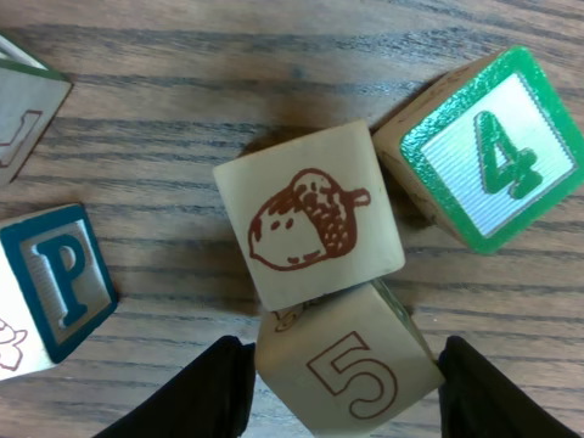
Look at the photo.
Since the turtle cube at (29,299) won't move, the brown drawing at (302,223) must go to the left in the image to meet it.
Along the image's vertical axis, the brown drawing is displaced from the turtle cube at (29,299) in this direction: up.
